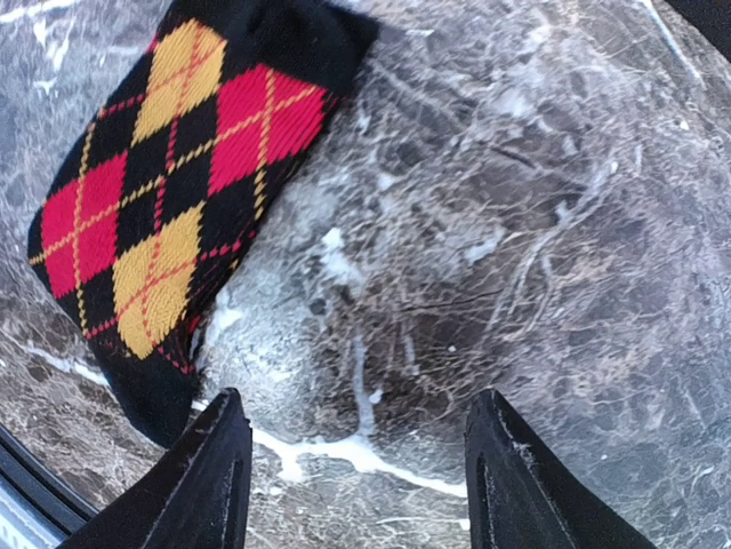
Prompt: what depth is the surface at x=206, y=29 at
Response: 109 mm

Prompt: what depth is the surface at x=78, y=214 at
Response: 108 mm

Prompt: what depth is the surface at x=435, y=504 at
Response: 131 mm

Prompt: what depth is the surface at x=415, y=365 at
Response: 126 mm

